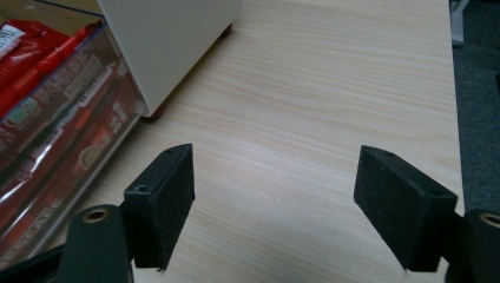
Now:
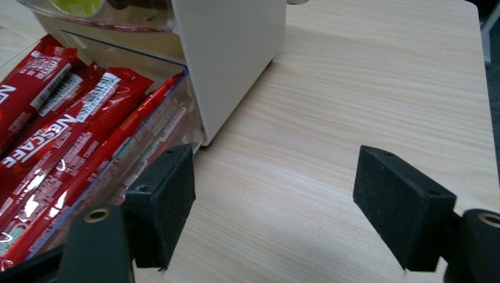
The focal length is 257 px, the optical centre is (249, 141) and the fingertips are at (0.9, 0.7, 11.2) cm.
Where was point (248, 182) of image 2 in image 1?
[204, 157]
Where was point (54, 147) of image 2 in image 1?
out of view
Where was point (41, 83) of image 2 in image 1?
out of view
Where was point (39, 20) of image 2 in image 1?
out of view
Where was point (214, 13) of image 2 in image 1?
out of view
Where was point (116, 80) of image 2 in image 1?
[18, 34]
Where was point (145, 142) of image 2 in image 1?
[54, 105]
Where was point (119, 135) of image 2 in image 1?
[12, 94]
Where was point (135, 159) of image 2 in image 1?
[41, 126]
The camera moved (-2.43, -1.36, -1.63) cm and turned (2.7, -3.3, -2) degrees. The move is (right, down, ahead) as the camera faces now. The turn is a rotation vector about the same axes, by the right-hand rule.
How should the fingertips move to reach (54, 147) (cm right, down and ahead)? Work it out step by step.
In image 1: out of view, so can't triangulate
Estimated depth ≈ 12.4 cm
Right of the camera = (x - centre x) * depth / focal length = (54 - 249) * 12.4 / 257 = -9.4 cm
Down from the camera = (y - centre y) * depth / focal length = (147 - 141) * 12.4 / 257 = 0.3 cm
Offset = (right, down, depth) - fingertips = (-9.4, 0.3, 12.4) - (0.9, 0.7, 11.2) = (-10.3, -0.4, 1.2) cm
Between the fingers? no
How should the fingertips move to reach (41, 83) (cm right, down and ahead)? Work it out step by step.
In image 1: out of view, so can't triangulate
Estimated depth ≈ 14.5 cm
Right of the camera = (x - centre x) * depth / focal length = (41 - 249) * 14.5 / 257 = -11.7 cm
Down from the camera = (y - centre y) * depth / focal length = (83 - 141) * 14.5 / 257 = -3.3 cm
Offset = (right, down, depth) - fingertips = (-11.7, -3.3, 14.5) - (0.9, 0.7, 11.2) = (-12.6, -4.0, 3.3) cm
Between the fingers? no
